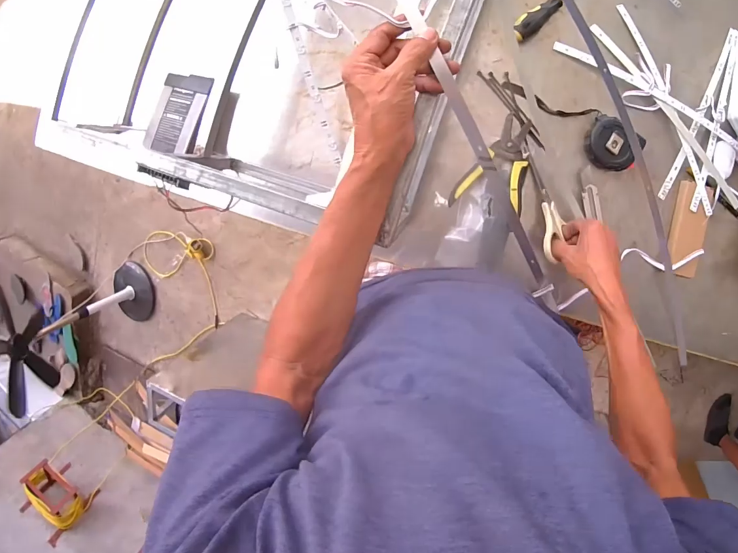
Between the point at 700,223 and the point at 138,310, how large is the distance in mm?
1968

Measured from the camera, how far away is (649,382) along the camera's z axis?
14.14 inches

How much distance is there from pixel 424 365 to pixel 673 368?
146.2 centimetres

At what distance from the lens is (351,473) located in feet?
0.720

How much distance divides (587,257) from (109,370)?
215.3cm

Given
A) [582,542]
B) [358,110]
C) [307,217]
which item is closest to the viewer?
[582,542]

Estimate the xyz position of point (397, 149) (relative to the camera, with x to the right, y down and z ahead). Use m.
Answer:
(0.023, -0.109, 0.335)

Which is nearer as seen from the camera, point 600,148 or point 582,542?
point 582,542

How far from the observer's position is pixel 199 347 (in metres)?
1.412

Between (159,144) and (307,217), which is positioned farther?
(159,144)

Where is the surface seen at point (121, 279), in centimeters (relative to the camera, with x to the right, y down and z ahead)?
(-116.0, 2.6, 160.9)

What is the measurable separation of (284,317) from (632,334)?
37.4cm

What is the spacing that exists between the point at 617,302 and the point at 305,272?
34.0cm

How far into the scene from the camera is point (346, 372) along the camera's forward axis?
36.7 centimetres

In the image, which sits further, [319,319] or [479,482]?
[319,319]

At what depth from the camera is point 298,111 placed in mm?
575

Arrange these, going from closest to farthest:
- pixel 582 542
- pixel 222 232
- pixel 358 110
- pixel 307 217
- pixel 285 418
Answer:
1. pixel 582 542
2. pixel 285 418
3. pixel 358 110
4. pixel 307 217
5. pixel 222 232

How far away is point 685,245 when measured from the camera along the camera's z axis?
492mm

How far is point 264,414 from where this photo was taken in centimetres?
28.5

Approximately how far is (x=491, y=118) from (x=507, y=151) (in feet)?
0.183

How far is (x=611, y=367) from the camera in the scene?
0.405 metres

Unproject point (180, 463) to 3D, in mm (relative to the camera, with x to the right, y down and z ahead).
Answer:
(-135, 127, 234)

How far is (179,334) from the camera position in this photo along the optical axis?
1.570 meters
